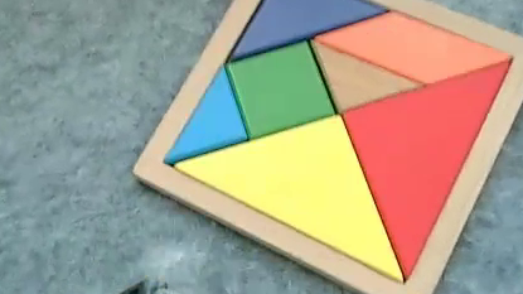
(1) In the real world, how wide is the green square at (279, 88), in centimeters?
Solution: 3.5
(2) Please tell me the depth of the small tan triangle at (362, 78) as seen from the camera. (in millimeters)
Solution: 226
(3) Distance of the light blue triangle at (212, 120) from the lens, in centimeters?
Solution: 23.1
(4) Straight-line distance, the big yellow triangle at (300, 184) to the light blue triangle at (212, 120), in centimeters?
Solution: 4.4
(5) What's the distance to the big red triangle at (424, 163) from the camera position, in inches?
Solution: 8.4
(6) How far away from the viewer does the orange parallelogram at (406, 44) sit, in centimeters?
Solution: 22.7
